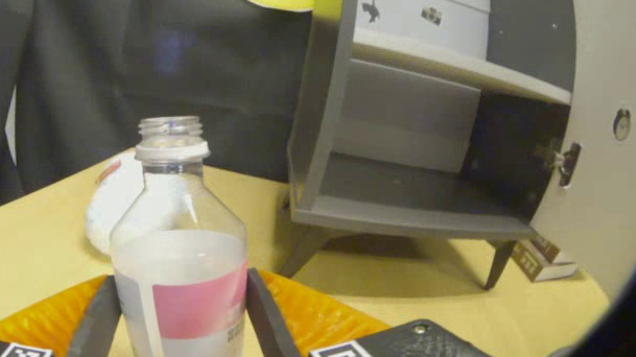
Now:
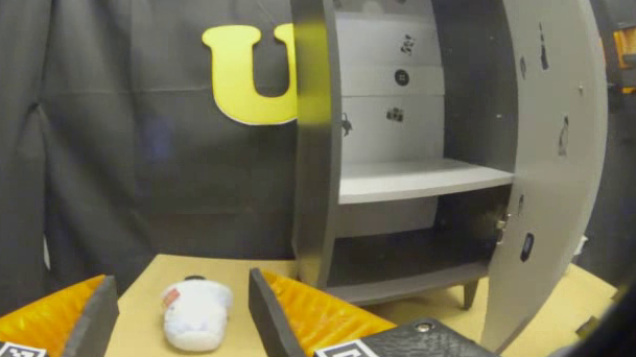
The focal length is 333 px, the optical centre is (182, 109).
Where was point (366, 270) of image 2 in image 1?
[371, 190]
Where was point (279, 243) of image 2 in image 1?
[272, 154]
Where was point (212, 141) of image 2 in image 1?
[217, 19]
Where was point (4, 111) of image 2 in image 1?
out of view
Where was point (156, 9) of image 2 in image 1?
out of view
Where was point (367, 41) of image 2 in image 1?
out of view
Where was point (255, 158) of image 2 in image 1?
[261, 45]
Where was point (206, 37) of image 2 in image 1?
out of view
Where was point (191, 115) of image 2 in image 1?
out of view
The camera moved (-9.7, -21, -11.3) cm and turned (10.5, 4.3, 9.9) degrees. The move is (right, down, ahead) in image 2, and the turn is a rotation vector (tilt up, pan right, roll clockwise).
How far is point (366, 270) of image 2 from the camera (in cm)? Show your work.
Same point in image 1: (371, 190)
Lens distortion: too large to triangulate
Estimated depth: about 51.0 cm
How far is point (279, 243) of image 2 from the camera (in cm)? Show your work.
Same point in image 1: (272, 154)
Lens distortion: too large to triangulate
Estimated depth: about 87.6 cm
